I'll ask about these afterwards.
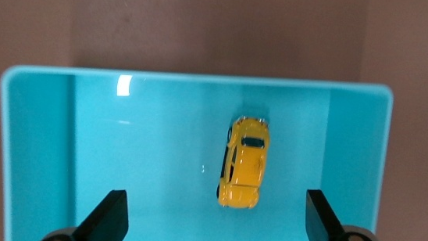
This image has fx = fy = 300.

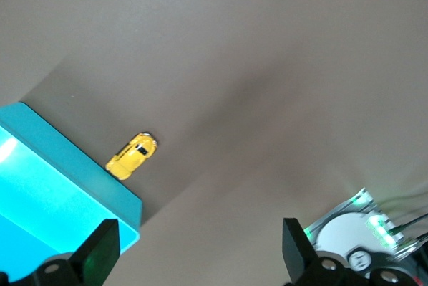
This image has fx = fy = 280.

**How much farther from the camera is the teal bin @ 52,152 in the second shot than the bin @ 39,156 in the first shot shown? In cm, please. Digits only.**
18.8

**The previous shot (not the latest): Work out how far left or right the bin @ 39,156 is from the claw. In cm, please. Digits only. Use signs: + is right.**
-16.5

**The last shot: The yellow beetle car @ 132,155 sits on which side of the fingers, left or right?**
left

